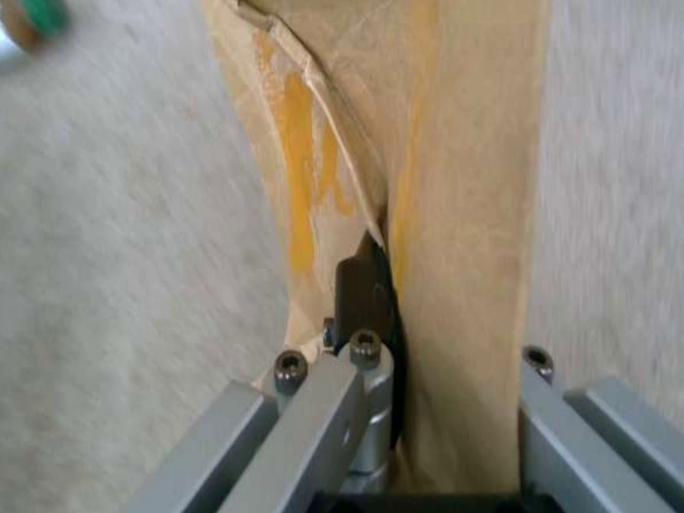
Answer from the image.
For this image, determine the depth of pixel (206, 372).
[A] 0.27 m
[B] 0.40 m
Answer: A
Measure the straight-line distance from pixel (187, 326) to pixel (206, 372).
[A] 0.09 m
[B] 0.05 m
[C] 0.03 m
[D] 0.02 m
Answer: C
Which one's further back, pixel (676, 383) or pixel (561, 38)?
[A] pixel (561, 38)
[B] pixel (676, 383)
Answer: A
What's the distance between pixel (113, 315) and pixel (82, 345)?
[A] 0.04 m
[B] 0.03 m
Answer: B
